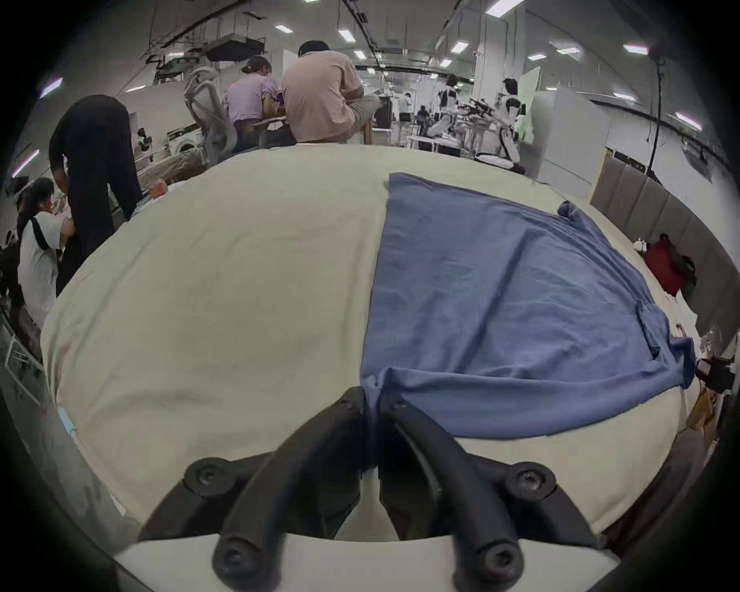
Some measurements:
- Compared with the spot at pixel (287,381), is the spot at pixel (390,405) farther from the camera? (yes/no)
- No.
- Compared with the spot at pixel (201,314), is the spot at pixel (385,257) farther from the camera? (yes/no)
- Yes.
- Compared with the spot at pixel (211,305), is the spot at pixel (204,354) farther from the camera? (yes/no)
- No.
